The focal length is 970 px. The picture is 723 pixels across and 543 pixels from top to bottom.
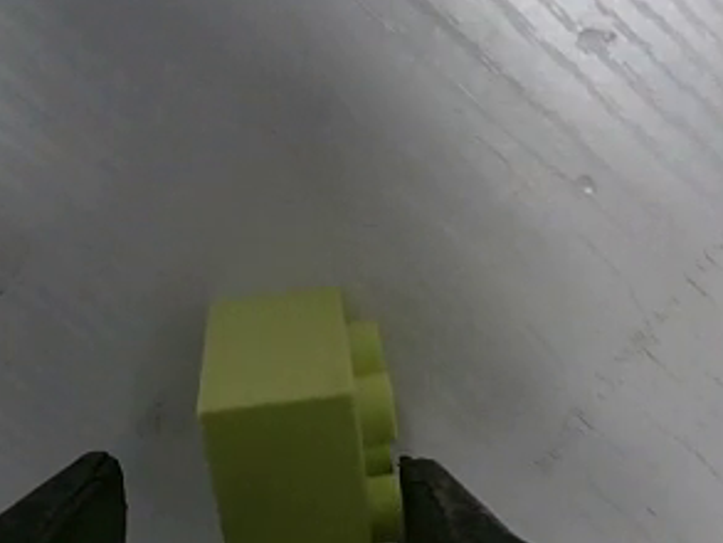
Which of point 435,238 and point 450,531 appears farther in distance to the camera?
point 435,238

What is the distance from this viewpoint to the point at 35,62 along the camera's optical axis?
12.7 centimetres

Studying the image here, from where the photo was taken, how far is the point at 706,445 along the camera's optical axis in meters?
0.159

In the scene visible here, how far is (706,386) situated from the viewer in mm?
154

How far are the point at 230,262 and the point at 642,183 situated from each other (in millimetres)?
59

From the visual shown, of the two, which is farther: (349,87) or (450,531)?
(349,87)

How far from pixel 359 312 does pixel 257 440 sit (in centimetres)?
3.1

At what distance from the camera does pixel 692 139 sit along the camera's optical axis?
0.139m

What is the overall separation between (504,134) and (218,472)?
6.0cm

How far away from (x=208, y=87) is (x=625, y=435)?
0.278ft

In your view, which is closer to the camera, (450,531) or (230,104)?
(450,531)

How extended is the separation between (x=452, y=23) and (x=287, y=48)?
0.022m

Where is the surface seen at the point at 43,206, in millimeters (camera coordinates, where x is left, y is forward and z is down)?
(45, 134, -9)

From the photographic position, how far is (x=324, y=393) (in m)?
0.119

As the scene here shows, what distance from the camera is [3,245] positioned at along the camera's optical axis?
0.446ft

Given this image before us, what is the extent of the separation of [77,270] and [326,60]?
1.82 inches

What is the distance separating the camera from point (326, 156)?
0.444 feet

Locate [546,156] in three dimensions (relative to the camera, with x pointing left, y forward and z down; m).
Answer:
(-0.025, 0.138, -0.016)

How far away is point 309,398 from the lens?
119 mm

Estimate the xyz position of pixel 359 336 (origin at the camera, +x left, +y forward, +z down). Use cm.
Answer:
(0.1, 13.8, 0.9)

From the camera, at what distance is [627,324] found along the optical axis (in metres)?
0.149
